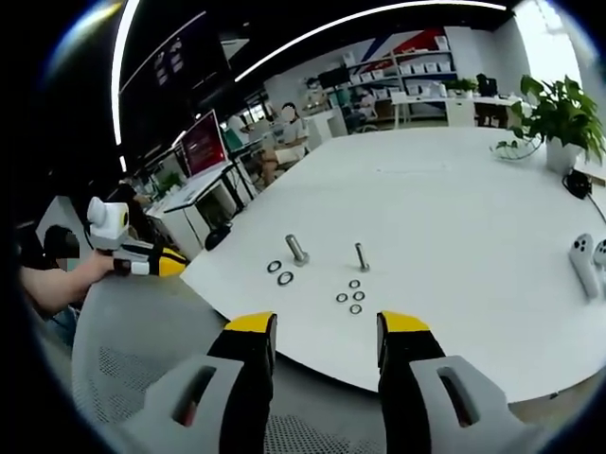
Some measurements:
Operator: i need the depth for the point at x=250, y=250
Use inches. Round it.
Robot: 20 in
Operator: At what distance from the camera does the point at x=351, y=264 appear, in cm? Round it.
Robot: 36 cm
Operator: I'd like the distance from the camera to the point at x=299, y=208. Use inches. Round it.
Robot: 24 in
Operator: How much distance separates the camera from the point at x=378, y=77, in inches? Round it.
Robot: 161 in
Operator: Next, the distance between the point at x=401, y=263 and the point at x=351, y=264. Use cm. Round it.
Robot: 9 cm
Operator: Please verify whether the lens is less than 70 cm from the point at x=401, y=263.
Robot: Yes
